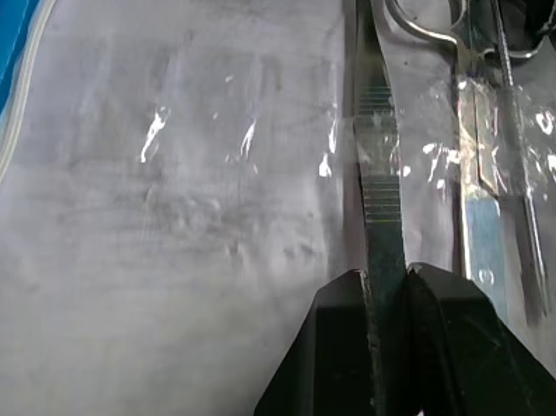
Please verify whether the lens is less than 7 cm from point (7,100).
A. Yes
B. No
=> B
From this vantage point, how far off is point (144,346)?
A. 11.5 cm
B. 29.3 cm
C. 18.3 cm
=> A
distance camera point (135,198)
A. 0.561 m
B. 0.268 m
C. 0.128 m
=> C
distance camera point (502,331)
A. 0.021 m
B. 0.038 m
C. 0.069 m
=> C
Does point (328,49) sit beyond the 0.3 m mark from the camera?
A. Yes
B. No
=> B
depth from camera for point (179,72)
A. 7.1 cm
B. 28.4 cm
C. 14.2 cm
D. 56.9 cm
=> C
